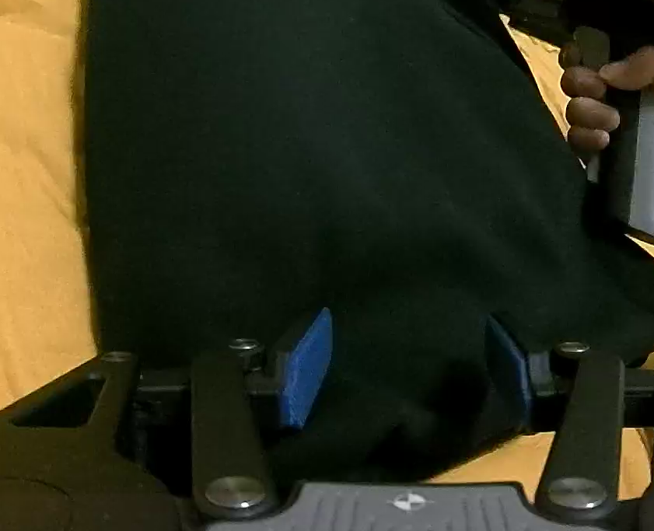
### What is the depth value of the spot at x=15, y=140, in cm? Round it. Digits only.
15

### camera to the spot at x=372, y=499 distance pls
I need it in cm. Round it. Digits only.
7

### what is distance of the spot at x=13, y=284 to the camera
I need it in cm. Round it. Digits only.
14

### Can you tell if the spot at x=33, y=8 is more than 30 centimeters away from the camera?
no

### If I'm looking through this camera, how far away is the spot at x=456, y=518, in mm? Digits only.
63

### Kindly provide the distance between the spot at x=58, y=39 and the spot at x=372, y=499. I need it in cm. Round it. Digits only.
17

